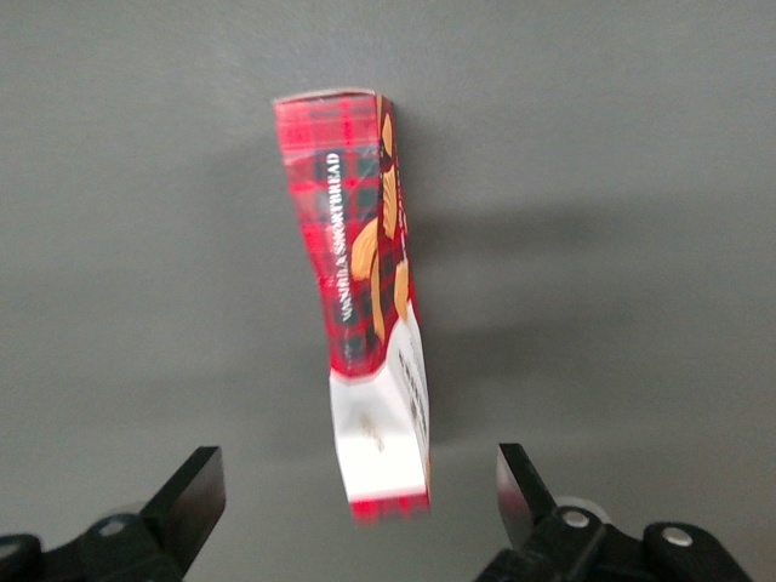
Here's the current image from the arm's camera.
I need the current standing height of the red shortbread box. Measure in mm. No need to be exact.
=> 110
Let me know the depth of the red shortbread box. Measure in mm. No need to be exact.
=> 171
